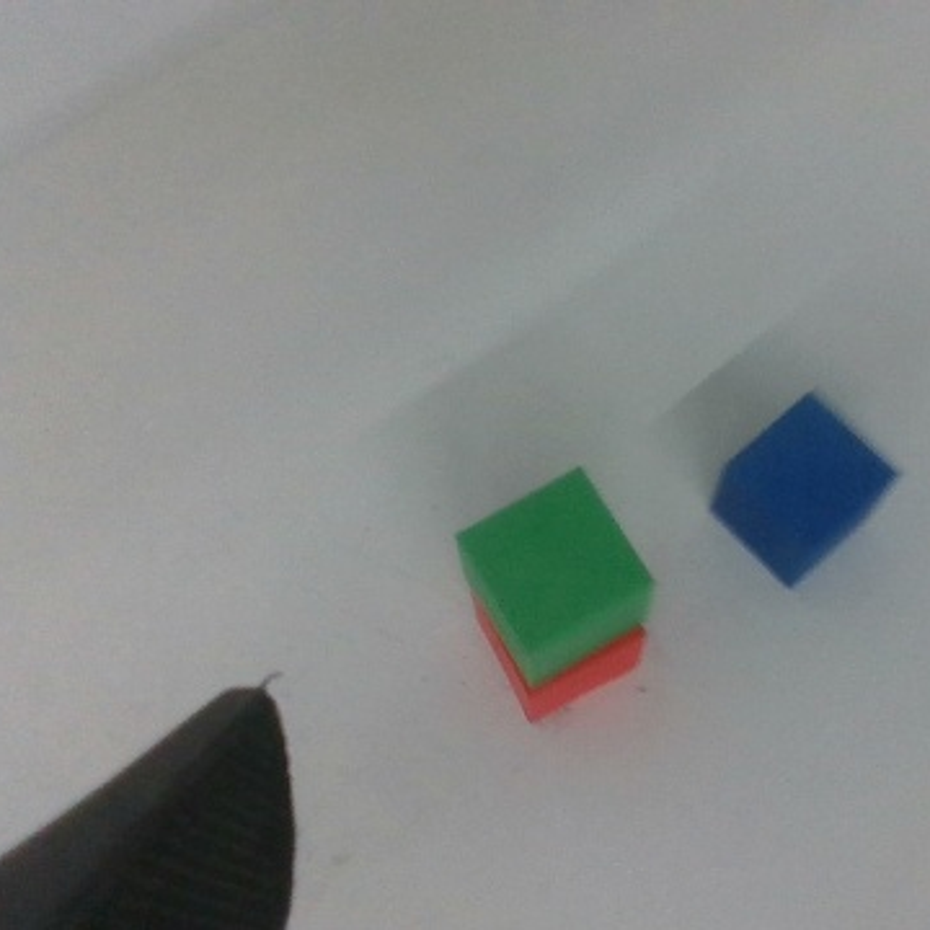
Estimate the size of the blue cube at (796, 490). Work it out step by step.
Actual size ~ 6.5 cm
Edges: (744, 543), (854, 433)
Apparent size = sqrt((854 - 744)**2 + (543 - 433)**2) = 156 px
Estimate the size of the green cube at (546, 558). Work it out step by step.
Actual size ~ 5.9 cm
Edges: (513, 503), (600, 647)
Apparent size = sqrt((600 - 513)**2 + (647 - 503)**2) = 168 px
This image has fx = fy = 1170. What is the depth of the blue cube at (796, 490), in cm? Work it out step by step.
Depth = focal length * actual size / apparent size = 1170 * 6.5 / 156 = 48.8 cm
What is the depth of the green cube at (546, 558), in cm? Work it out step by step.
Depth = focal length * actual size / apparent size = 1170 * 5.9 / 168 = 41.1 cm
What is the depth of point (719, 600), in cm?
49.1
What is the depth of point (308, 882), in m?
0.446
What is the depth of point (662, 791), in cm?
46.1
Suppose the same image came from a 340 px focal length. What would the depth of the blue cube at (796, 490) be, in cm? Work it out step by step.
Depth = focal length * actual size / apparent size = 340 * 6.5 / 156 = 14.2 cm
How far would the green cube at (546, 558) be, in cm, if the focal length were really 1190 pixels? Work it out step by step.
Depth = focal length * actual size / apparent size = 1190 * 5.9 / 168 = 41.8 cm
